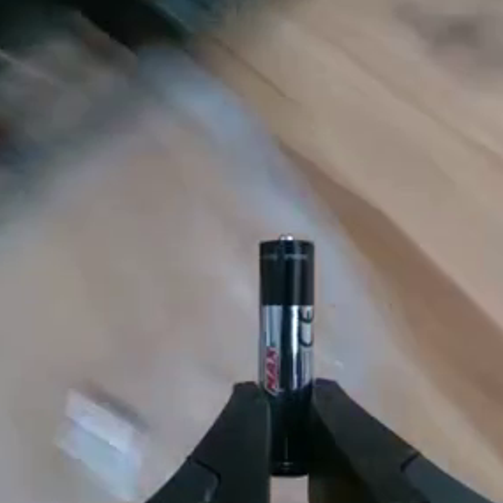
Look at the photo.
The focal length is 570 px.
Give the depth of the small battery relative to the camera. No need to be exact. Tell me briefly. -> Around 10 cm.
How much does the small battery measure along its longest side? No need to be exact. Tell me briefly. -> close to 4 cm
